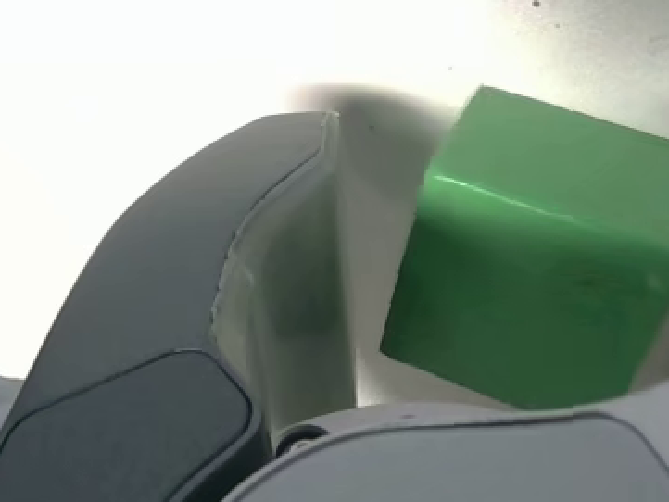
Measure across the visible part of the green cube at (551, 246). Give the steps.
Actual span ≈ 5.3 cm
Edges: (505, 400), (591, 117)
Span in the image = sqrt((591 - 505)^2 + (400 - 117)^2) = 296 px
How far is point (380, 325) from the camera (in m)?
0.181
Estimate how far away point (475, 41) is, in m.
0.140
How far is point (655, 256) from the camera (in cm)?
10.4
